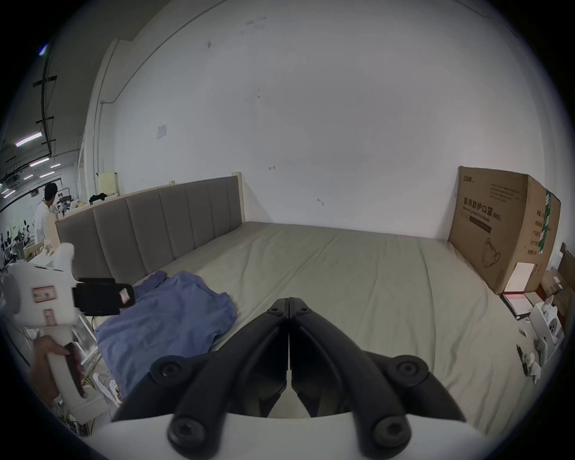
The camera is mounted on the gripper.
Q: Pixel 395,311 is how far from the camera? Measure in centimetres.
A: 38.8 centimetres
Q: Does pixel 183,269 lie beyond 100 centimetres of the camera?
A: No
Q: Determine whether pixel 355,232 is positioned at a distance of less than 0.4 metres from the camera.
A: No
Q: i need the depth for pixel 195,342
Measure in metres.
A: 0.319 metres
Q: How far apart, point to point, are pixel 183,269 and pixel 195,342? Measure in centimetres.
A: 39.9 centimetres
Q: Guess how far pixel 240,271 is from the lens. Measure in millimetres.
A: 635 millimetres
